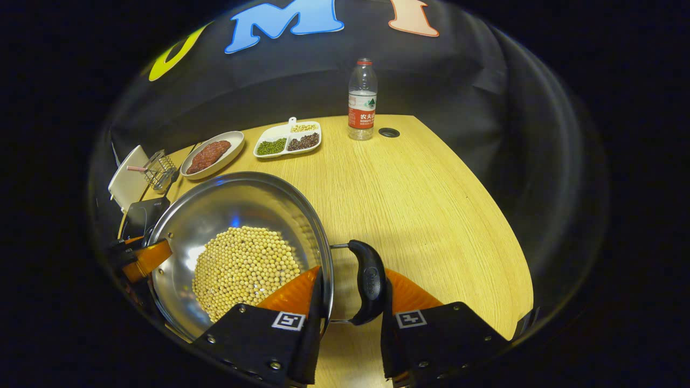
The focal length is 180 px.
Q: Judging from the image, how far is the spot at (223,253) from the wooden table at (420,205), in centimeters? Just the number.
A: 30.1
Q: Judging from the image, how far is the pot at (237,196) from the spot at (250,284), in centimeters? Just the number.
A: 13.0
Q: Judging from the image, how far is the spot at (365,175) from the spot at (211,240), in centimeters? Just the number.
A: 28.3
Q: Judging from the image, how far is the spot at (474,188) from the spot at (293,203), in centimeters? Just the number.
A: 32.4
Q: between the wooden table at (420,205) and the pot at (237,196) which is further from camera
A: wooden table
